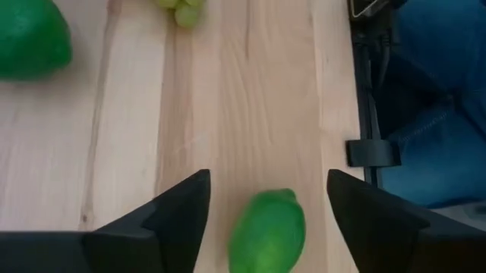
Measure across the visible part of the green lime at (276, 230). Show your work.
Physical size ≈ 4.8 cm
Endpoints: (233, 230), (305, 230)
Size in pixels = 305 - 233 = 72 px
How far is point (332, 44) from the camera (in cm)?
24.8
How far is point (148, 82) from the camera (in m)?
0.194
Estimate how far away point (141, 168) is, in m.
0.181
